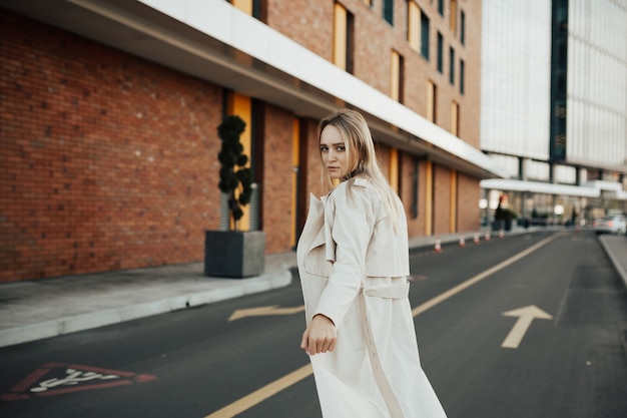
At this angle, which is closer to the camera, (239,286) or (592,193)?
(239,286)

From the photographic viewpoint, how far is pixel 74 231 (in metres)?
10.6

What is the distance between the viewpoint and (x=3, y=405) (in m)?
3.93

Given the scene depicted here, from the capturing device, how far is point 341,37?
20.4 meters

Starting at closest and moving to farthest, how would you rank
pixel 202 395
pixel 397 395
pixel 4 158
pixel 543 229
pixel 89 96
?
1. pixel 397 395
2. pixel 202 395
3. pixel 4 158
4. pixel 89 96
5. pixel 543 229

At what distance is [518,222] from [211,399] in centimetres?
6348

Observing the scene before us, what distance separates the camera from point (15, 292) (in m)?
8.31

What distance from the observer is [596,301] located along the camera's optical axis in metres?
9.35

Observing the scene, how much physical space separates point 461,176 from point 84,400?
40.5 m

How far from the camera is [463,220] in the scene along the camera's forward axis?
42.4 m

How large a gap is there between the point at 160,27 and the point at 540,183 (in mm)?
66244

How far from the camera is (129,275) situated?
1088 centimetres

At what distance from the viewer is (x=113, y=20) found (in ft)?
31.5

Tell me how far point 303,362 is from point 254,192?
11.9 metres

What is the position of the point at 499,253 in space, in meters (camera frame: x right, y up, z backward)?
(6.82, -1.62, -20.38)

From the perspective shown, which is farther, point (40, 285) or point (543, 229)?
point (543, 229)

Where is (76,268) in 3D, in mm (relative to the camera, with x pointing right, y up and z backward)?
(-4533, -1131, -10617)

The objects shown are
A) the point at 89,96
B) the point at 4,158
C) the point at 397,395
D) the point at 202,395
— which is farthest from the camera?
the point at 89,96

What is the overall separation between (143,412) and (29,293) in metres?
5.39

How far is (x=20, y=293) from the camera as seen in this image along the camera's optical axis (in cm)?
823

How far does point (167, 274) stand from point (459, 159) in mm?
26294

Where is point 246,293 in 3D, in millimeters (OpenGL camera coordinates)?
(-1176, -1486, -9797)

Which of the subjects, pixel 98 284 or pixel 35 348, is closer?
pixel 35 348
